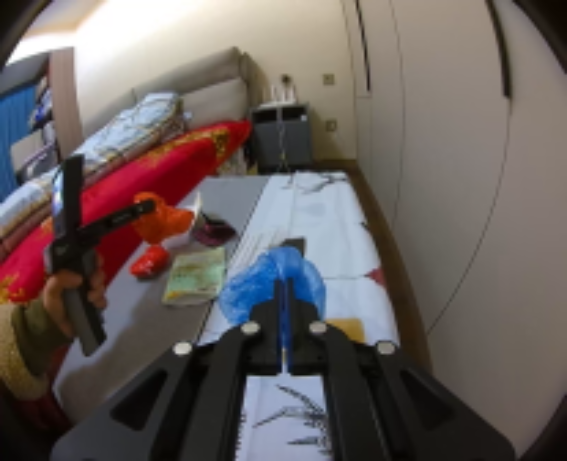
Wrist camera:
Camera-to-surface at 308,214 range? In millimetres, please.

434

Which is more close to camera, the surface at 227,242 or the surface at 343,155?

surface at 227,242

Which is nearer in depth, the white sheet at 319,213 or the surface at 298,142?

white sheet at 319,213

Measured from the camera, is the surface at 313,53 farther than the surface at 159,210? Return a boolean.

True

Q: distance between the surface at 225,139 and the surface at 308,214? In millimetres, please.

694

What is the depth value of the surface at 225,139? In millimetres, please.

910

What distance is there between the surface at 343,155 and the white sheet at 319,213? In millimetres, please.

1250

